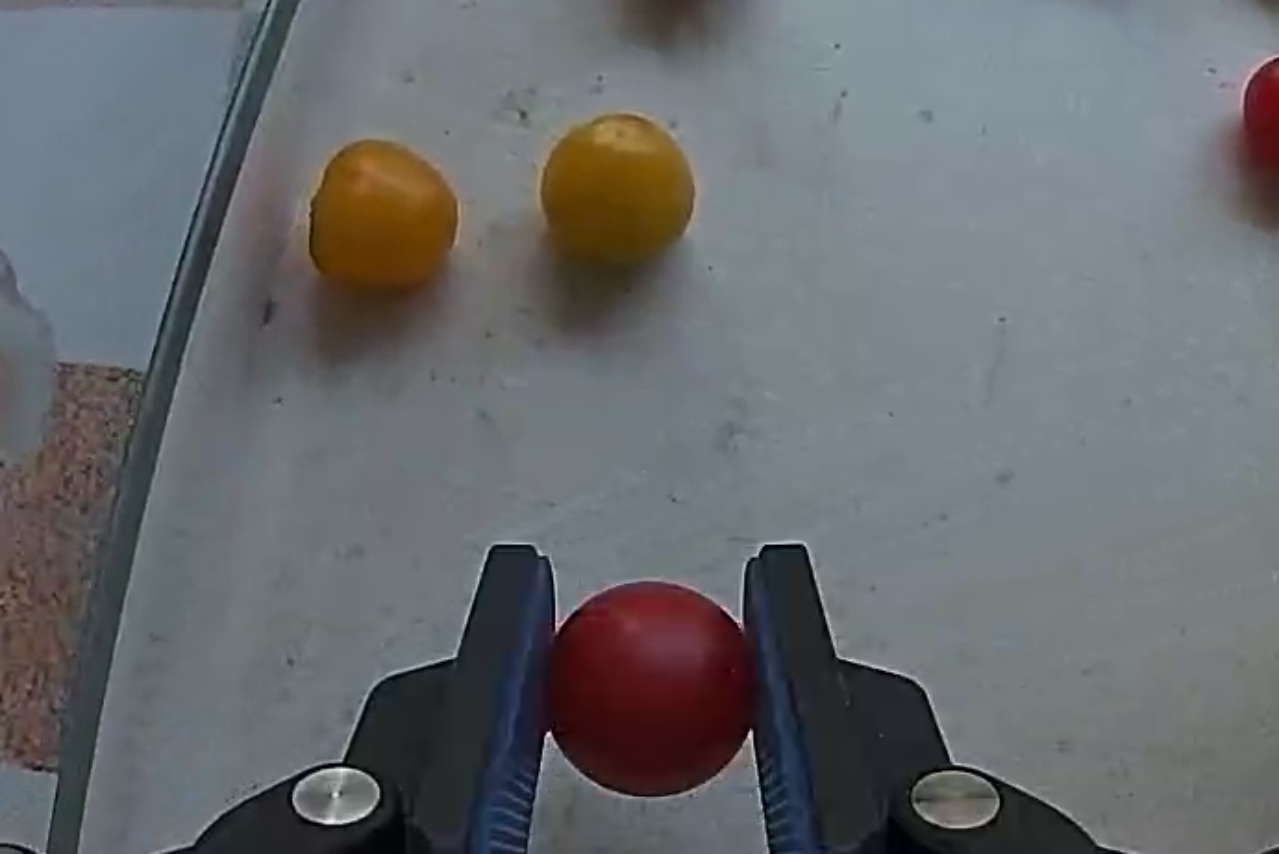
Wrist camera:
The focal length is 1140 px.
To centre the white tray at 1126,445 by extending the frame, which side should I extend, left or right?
Right.
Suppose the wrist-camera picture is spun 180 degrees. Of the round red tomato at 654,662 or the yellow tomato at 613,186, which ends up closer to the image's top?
The round red tomato.
